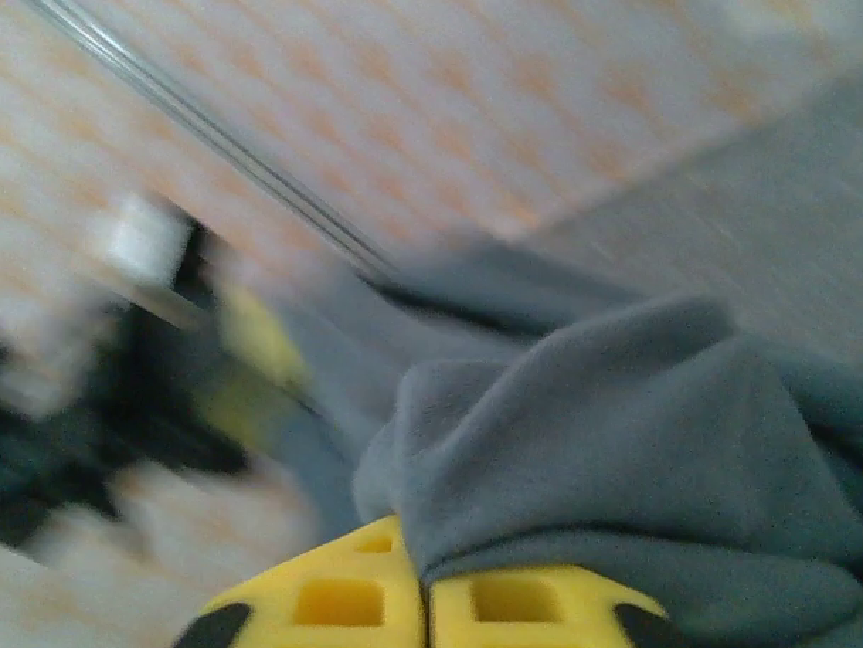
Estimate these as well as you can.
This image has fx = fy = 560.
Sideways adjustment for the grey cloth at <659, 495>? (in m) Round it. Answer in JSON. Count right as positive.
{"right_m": 0.03}
